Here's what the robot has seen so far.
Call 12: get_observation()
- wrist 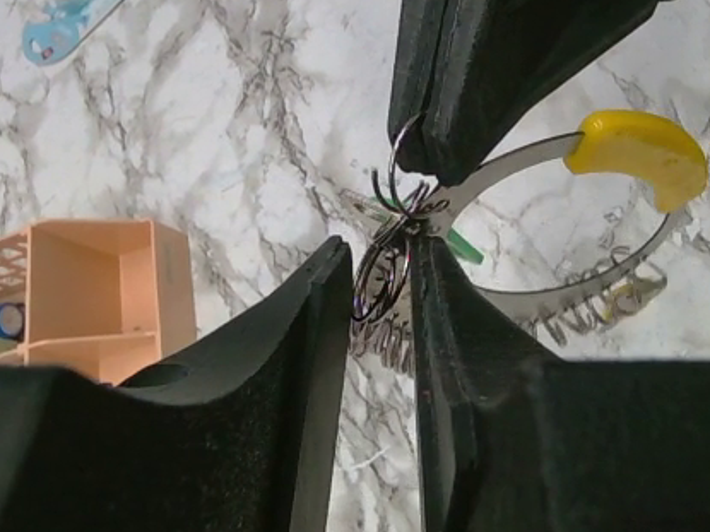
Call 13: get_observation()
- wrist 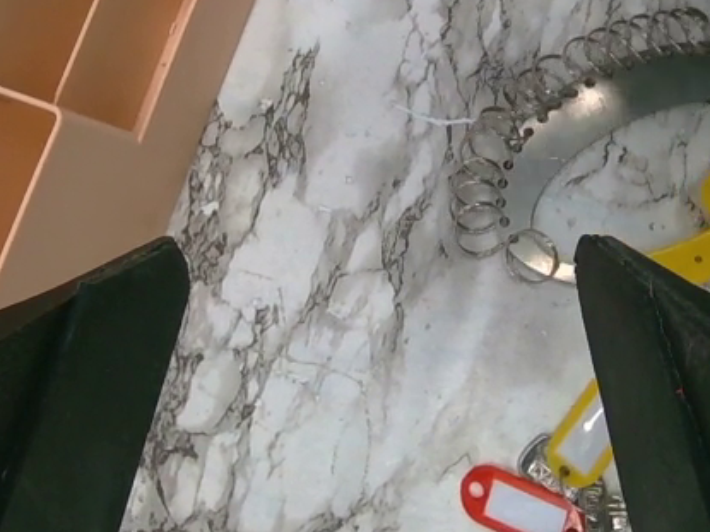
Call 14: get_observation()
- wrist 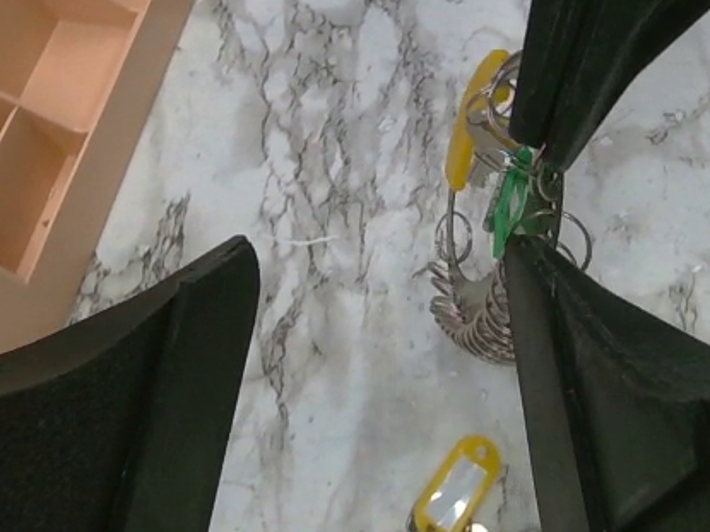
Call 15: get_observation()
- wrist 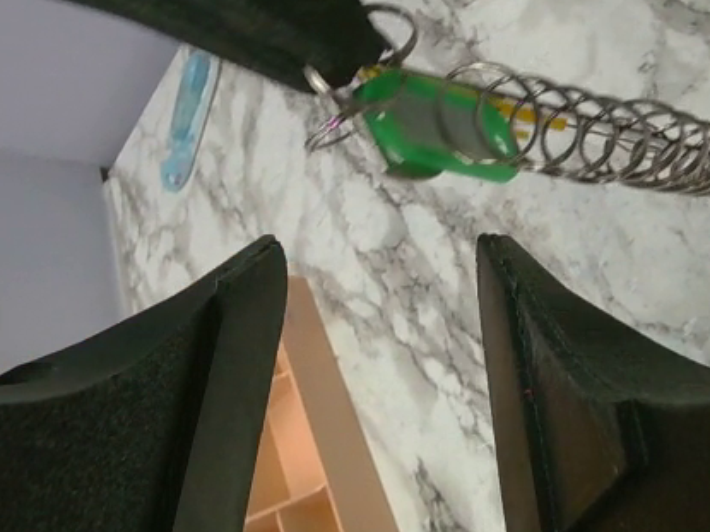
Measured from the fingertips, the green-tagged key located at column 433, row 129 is 3.2 cm away.
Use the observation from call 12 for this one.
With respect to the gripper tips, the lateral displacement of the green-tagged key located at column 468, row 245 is 4.4 cm right.
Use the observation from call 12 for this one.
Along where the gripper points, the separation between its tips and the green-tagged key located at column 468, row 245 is 16.0 cm.
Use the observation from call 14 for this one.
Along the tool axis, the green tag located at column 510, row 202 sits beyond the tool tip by 1.7 cm.
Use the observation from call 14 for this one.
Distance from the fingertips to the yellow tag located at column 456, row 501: 18.9 cm.
